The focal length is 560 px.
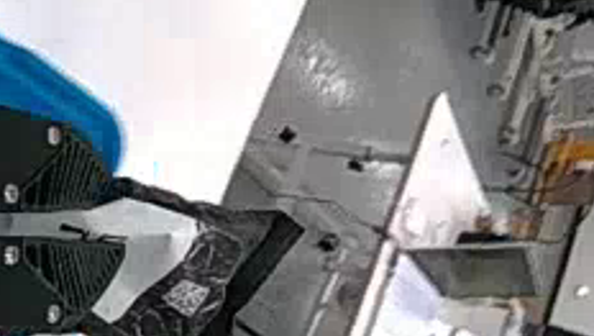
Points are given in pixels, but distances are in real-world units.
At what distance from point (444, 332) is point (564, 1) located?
7.615ft

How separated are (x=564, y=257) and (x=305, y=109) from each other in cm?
681.6

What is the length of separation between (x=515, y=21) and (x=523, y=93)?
71.4 cm

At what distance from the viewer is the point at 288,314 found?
2168 millimetres

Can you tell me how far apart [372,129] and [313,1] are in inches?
29.00

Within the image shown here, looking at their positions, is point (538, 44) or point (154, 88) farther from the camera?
point (538, 44)

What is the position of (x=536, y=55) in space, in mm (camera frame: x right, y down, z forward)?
(1845, -862, 4386)

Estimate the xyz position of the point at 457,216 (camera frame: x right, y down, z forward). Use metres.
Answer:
(0.394, 0.122, 1.368)

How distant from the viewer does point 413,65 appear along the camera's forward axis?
275.0 centimetres

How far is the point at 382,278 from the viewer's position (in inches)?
40.21

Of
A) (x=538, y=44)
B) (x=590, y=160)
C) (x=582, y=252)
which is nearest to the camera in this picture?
(x=538, y=44)

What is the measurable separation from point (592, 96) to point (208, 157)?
5.134 meters

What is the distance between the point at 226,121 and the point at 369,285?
584 mm

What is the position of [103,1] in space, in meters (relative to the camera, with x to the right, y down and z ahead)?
(-0.126, -0.108, 0.372)

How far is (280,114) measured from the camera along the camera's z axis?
6.369 ft

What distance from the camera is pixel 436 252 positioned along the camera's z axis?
1.071 metres

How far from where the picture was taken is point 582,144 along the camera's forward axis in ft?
19.248

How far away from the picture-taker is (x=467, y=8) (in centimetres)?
316.2

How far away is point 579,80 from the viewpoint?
16.350 feet

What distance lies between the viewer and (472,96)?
354.3cm

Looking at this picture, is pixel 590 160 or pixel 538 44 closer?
pixel 538 44

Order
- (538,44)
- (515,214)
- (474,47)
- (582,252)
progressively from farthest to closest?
(582,252), (515,214), (538,44), (474,47)

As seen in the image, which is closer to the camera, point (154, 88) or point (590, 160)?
point (154, 88)
